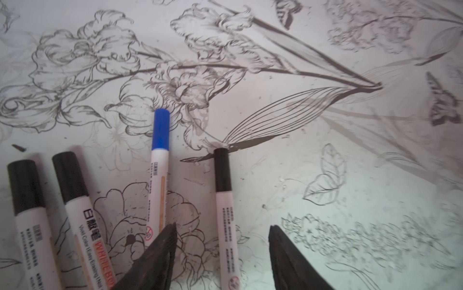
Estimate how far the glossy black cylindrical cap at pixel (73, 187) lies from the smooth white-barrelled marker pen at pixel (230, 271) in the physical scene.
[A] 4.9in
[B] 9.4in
[A]
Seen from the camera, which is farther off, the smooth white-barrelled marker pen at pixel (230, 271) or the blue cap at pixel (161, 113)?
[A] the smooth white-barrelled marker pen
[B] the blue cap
[B]
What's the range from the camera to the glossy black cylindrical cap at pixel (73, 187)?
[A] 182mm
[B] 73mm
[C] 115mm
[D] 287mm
[C]
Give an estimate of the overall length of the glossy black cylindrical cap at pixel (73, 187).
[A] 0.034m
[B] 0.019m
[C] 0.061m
[A]
